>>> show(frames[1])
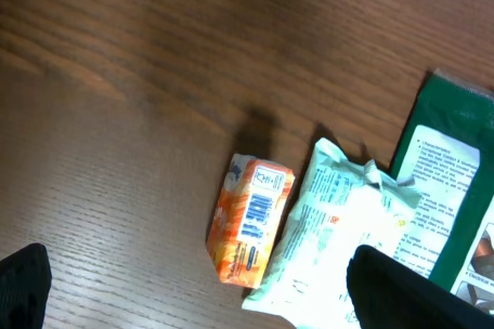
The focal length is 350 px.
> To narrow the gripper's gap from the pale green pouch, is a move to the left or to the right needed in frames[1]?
Right.
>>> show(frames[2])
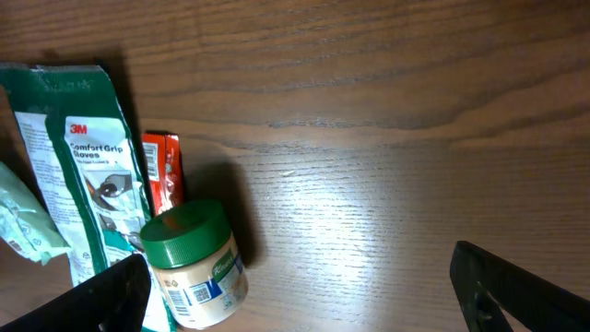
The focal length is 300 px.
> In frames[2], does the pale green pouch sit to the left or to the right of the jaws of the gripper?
Left.
